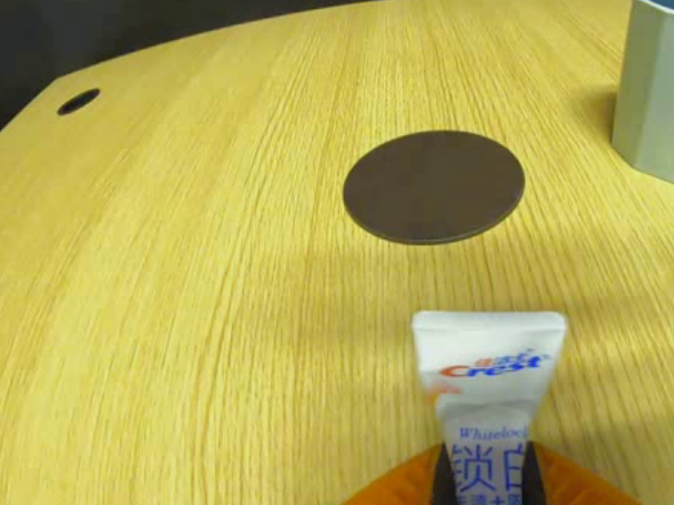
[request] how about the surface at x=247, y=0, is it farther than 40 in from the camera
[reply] no
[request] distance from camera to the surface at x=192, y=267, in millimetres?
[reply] approximately 228 mm
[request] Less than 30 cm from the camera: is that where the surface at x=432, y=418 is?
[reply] yes
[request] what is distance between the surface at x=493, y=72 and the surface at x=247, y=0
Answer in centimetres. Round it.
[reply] approximately 34 cm
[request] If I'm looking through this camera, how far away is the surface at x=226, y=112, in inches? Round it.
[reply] approximately 13 in
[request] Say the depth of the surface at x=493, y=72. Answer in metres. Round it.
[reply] approximately 0.31 m
